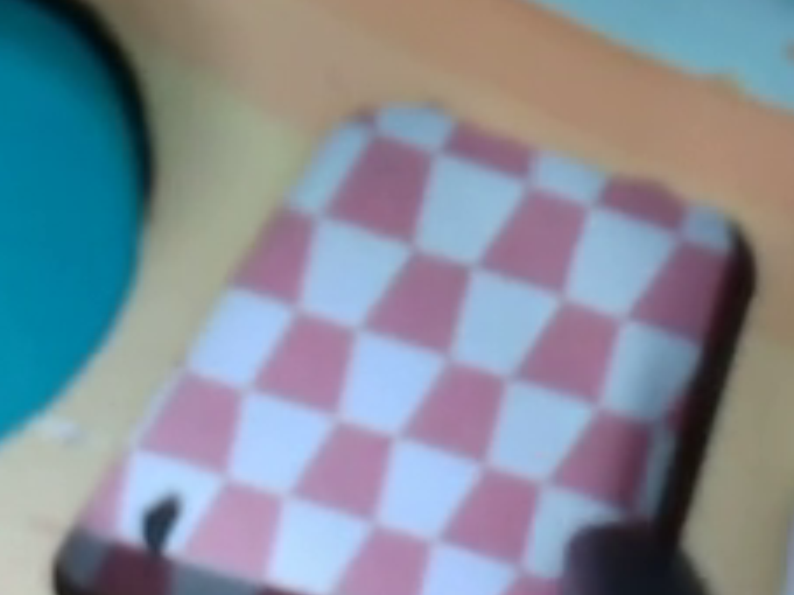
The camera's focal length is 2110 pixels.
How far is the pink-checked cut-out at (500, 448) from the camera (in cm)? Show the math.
Physical span ≈ 2.8 cm
Opposite edges: (192, 343), (679, 510)
Span in pixels = √((679 - 192)² + (510 - 343)²) = 515 px
Distance = focal length · physical span / span in pixels = 2110 · 2.8 / 515 = 11.5 cm
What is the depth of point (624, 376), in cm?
11.0
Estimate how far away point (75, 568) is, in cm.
11.0
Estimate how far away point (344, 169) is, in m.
0.104
